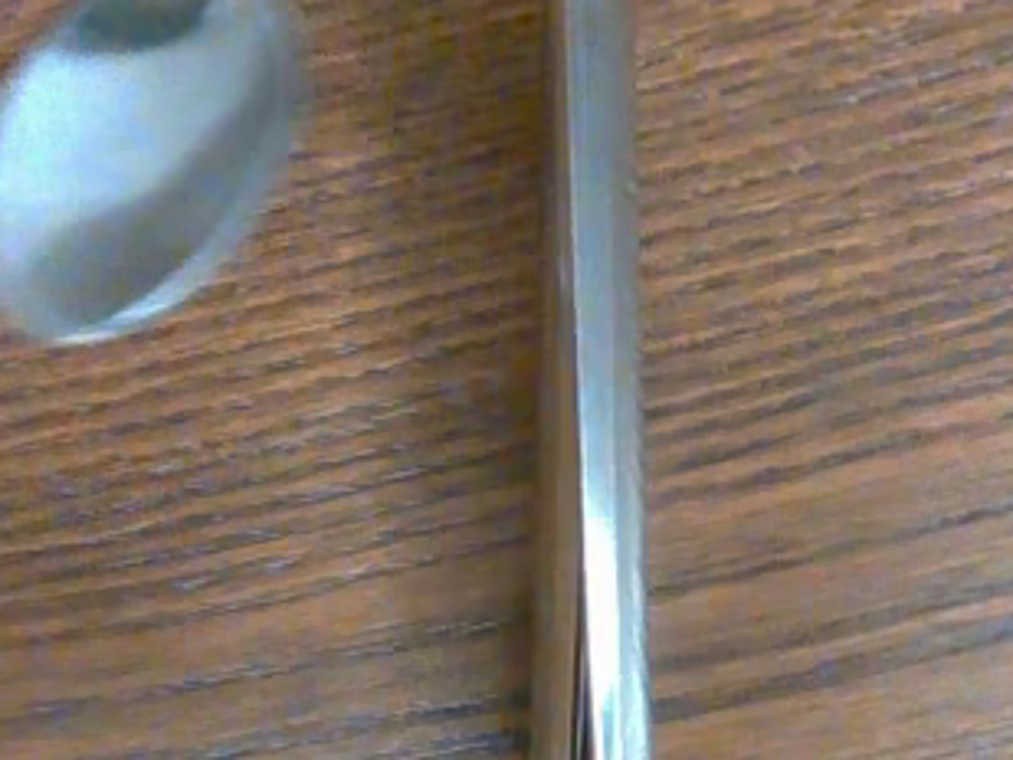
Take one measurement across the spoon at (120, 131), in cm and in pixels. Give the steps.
Actual size ≈ 2.6 cm
Edges: (34, 51), (237, 242)
Apparent size = √((237 − 34)² + (242 − 51)²) = 279 px
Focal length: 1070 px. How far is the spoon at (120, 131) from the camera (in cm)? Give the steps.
Depth = focal length × actual size / apparent size = 1070 × 2.6 / 279 = 10.0 cm
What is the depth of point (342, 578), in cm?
10.2
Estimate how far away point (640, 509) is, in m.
0.099
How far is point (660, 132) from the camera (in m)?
0.095
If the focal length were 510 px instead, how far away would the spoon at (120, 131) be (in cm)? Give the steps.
Depth = focal length × actual size / apparent size = 510 × 2.6 / 279 = 4.8 cm
